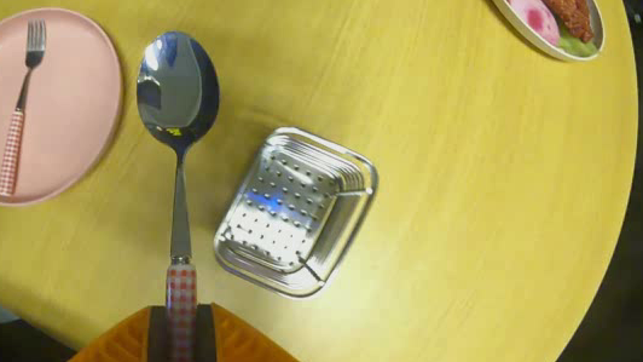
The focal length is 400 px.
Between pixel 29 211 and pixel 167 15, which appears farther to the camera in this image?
pixel 167 15

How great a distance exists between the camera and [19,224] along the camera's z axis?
0.283 m

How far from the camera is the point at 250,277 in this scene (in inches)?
12.38

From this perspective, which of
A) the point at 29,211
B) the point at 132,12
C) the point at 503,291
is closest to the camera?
the point at 29,211

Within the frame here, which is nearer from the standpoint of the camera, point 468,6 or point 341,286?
point 341,286

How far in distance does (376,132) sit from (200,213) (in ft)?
0.554

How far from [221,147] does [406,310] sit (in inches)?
9.11

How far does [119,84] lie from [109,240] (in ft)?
0.510

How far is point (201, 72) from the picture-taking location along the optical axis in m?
0.153

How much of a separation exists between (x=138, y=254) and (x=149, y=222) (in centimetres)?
3.4

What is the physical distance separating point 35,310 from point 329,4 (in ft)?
1.448

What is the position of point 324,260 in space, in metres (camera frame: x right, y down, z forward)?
(0.005, 0.075, 0.325)

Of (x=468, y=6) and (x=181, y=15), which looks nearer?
(x=181, y=15)

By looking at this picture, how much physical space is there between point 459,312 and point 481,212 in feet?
0.348

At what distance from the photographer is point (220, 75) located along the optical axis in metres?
0.323

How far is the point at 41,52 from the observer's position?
11.24 inches

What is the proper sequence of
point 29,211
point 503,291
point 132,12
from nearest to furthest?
point 29,211
point 132,12
point 503,291

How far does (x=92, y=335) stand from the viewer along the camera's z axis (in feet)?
0.957

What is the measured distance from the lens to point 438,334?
13.35 inches

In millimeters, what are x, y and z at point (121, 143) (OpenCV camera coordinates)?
(-169, -36, 305)

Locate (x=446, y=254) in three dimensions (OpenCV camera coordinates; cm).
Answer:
(11.7, 7.5, 34.4)

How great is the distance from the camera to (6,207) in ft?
0.924

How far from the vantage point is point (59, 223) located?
0.954 feet
